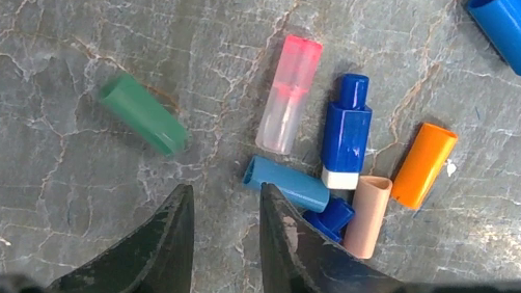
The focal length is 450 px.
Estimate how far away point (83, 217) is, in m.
0.17
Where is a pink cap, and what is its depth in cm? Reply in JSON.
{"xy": [300, 55], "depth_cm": 14.4}
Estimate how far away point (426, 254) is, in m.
0.18
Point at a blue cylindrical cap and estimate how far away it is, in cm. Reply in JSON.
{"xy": [501, 10], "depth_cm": 13.7}
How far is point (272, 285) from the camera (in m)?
0.10
